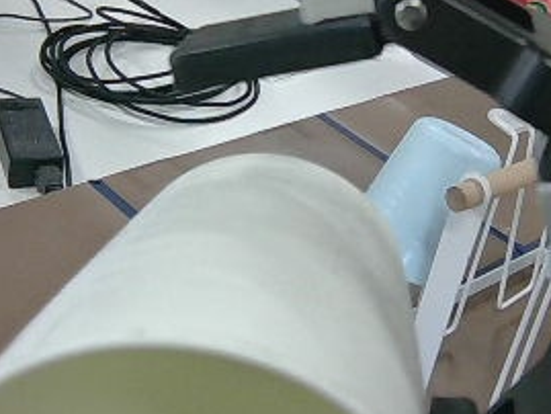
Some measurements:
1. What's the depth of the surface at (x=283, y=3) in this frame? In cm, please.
127.5 cm
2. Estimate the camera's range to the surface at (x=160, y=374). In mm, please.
170 mm
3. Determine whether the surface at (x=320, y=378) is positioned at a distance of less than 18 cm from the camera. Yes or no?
Yes
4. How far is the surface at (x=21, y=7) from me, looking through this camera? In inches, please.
44.4 in
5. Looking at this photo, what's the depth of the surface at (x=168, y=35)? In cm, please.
110.7 cm
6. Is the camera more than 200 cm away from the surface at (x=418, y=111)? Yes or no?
No
